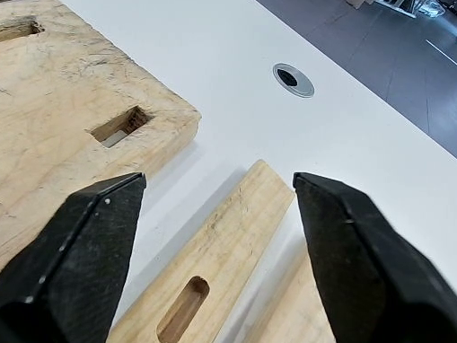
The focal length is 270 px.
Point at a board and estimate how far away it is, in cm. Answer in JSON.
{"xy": [172, 324], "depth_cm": 11.4}
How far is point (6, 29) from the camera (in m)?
0.161
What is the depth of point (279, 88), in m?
0.303
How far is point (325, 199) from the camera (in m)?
0.078
